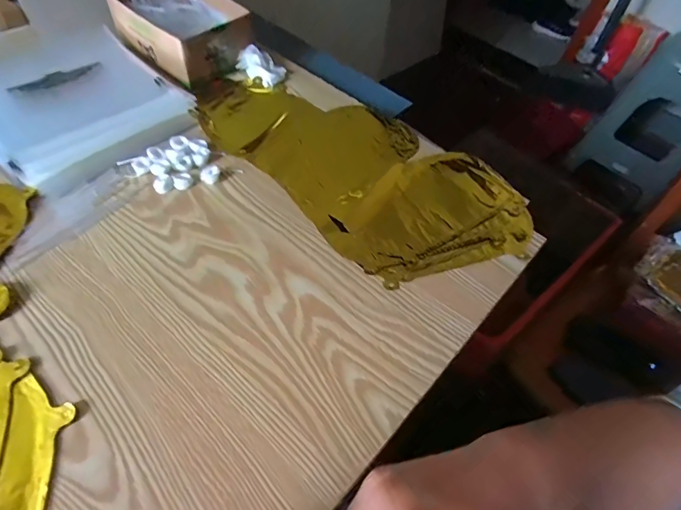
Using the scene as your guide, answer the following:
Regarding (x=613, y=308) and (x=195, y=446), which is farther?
(x=613, y=308)

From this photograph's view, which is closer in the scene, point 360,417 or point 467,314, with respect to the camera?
point 360,417

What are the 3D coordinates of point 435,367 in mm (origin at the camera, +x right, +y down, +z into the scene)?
(85, 101, 376)

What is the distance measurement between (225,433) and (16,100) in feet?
1.644

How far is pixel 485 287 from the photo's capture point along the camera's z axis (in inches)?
16.99

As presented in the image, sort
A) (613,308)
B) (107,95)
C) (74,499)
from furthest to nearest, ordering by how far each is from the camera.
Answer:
(613,308), (107,95), (74,499)

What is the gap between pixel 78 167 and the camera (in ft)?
1.574

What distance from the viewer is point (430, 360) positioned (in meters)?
0.380

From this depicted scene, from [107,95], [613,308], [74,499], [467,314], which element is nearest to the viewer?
[74,499]

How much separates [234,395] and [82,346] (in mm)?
143

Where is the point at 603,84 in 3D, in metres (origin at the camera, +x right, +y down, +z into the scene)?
(1.143, -0.740, 1.817)

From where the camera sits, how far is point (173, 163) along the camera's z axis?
1.638 feet

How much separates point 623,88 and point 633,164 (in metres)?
0.361

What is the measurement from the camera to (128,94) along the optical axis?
21.80 inches

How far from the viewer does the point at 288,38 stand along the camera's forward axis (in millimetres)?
715

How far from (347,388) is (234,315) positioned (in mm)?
126

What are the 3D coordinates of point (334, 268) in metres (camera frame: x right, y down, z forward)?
(-0.006, 0.014, 0.433)

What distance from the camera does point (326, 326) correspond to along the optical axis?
1.287 feet

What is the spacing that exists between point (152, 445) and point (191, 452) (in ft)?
0.104

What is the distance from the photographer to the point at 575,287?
0.817 metres

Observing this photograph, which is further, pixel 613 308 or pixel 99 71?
pixel 613 308

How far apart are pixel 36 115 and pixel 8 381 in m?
0.341

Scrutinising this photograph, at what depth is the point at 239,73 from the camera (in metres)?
0.616
